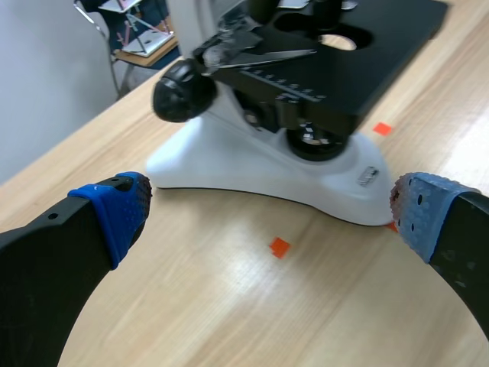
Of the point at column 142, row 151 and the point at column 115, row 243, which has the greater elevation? The point at column 115, row 243
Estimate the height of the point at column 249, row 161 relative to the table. 58mm
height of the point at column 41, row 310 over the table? 242mm
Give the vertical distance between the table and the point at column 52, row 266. 245mm
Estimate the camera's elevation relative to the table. 305mm
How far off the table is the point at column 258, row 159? 61mm
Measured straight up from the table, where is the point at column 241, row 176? 43mm
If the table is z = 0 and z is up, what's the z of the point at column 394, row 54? 182mm
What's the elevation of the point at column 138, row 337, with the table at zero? 0mm
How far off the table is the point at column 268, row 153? 66mm
